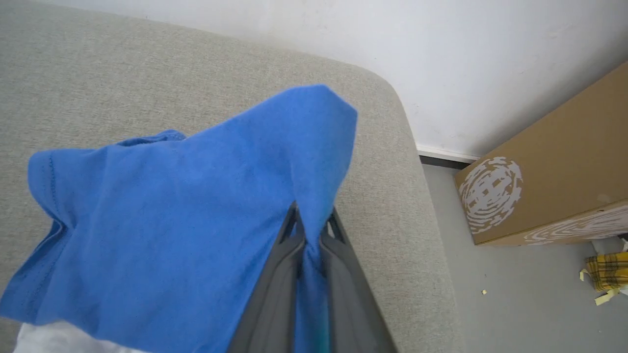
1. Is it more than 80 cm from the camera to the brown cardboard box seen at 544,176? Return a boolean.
False
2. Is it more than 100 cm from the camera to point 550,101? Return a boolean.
False
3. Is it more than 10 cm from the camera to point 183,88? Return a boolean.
True
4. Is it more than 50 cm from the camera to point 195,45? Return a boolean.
False
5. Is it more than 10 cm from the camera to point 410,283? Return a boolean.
True
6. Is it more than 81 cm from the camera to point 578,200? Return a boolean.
False
